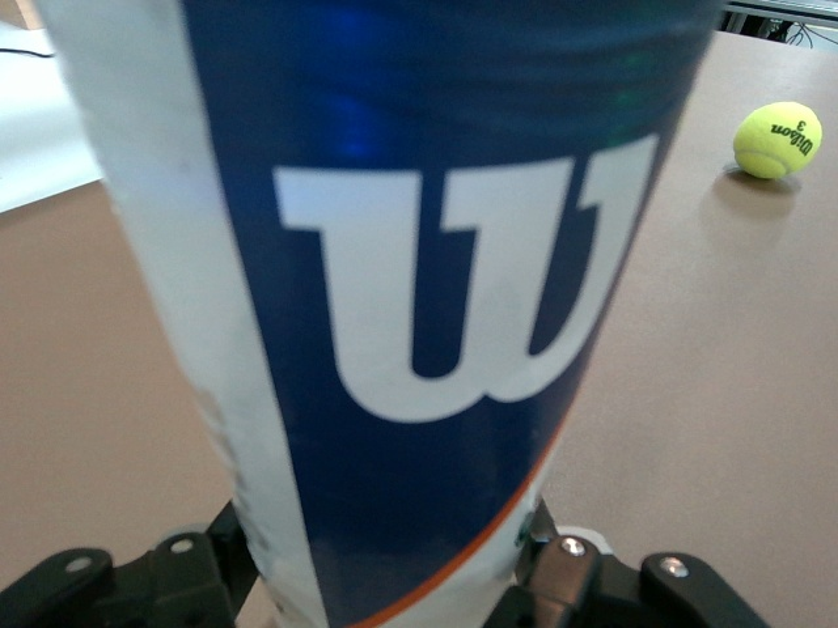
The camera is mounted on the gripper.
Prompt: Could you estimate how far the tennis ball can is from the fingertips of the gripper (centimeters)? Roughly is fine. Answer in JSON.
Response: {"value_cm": 13}

